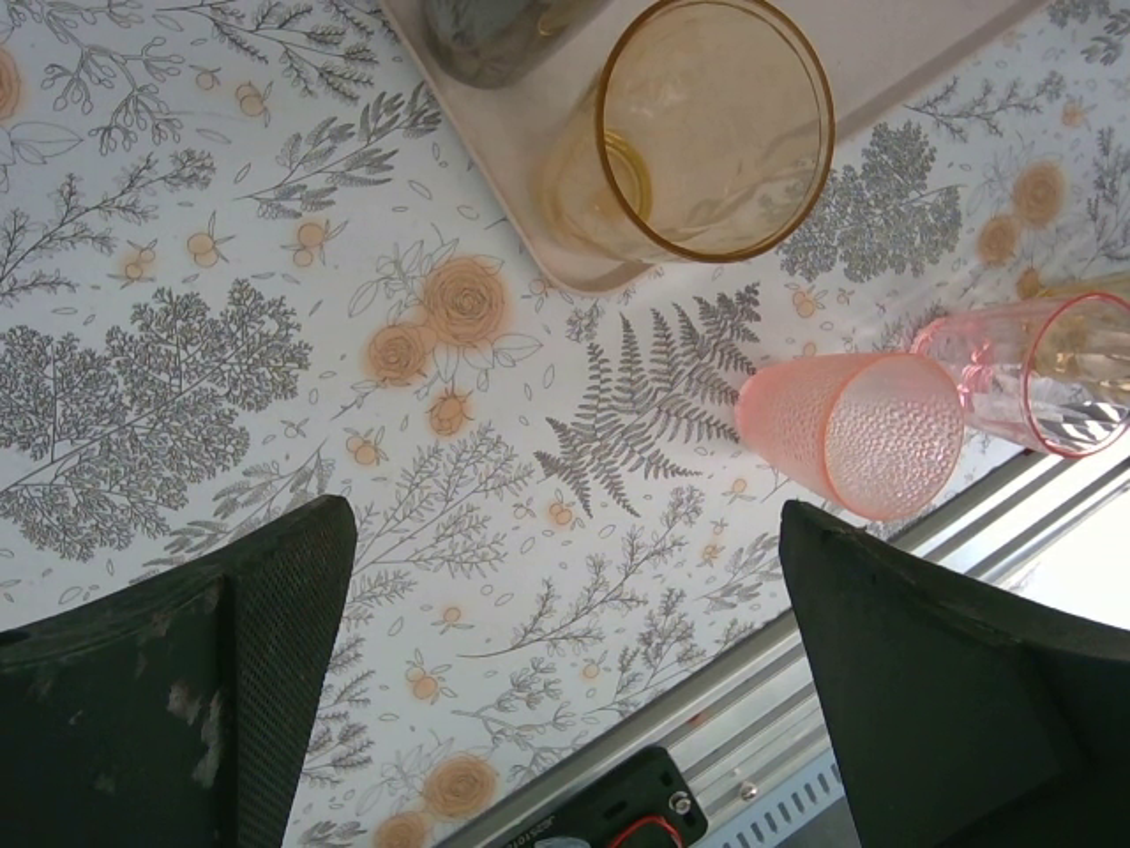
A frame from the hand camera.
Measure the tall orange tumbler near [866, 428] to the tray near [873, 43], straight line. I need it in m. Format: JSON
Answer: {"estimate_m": 0.228}
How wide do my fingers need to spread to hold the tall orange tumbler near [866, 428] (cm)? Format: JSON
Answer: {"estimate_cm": 7.0}
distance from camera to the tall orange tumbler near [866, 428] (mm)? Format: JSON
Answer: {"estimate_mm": 309}
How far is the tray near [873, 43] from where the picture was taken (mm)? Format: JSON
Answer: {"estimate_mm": 380}
